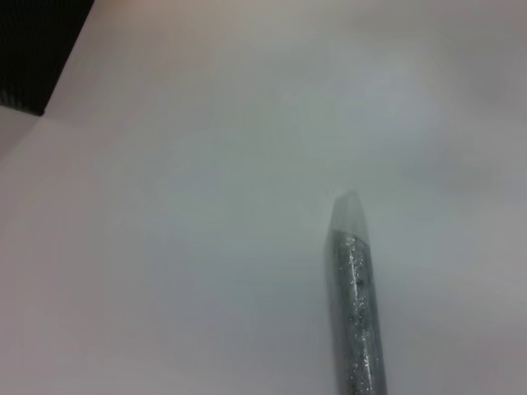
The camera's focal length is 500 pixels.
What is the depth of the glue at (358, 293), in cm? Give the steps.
Physical size ≈ 1.6 cm
Edge pixels: (333, 297), (375, 292)
Size in pixels = √((375 − 333)² + (297 − 292)²) = 42 px
Distance from the camera = focal length × physical size ÷ size in pixels = 500 × 1.6 ÷ 42 = 19.0 cm
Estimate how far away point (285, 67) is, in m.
0.22
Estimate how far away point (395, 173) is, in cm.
20.7
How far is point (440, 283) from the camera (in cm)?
19.5
